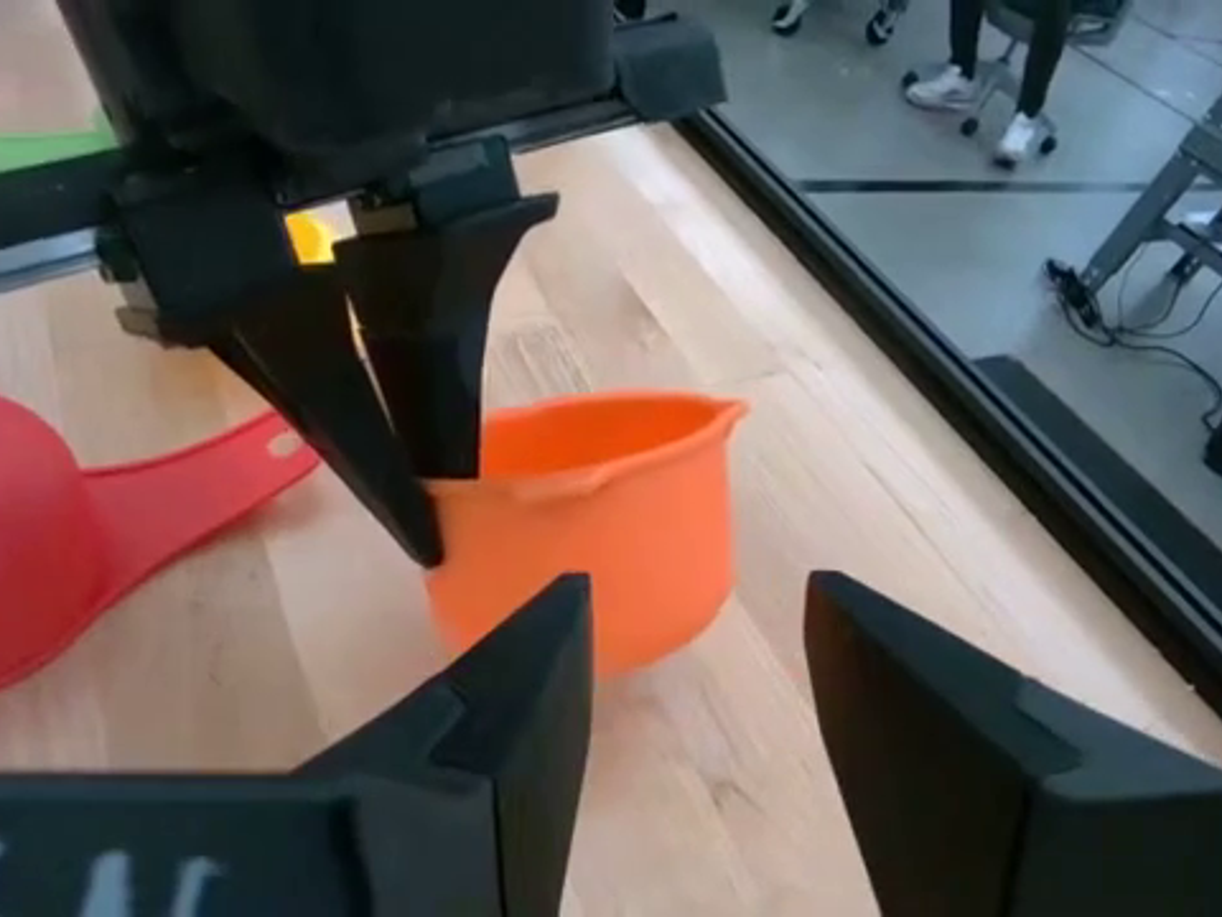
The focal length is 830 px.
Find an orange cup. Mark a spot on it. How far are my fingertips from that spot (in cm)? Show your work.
Where the fingertips would meet: pixel (698, 605), depth ~ 10.9 cm
Orange cup: pixel (599, 497), depth ~ 17.1 cm
Ahead = object depth - fingertip depth = 17.1 - 10.9 = 6.2 cm
Right of the fingertips ~ -1.4 cm
Down from the fingertips ~ -1.2 cm
Total distance = sqrt(ahead**2 + right**2 + down**2) = sqrt(6.2**2 + (-1.4)**2 + (-1.2)**2) = 6.5 cm
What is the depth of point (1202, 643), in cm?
30.8
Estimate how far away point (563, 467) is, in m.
0.235
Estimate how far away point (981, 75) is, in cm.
337.0
